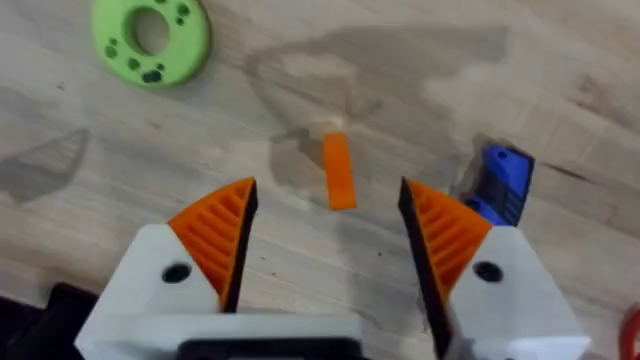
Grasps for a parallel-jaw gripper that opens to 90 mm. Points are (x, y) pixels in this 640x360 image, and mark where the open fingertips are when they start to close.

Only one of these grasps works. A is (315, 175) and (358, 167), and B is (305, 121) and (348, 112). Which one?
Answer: A

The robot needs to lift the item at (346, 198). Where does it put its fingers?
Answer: [[312, 172], [363, 170]]

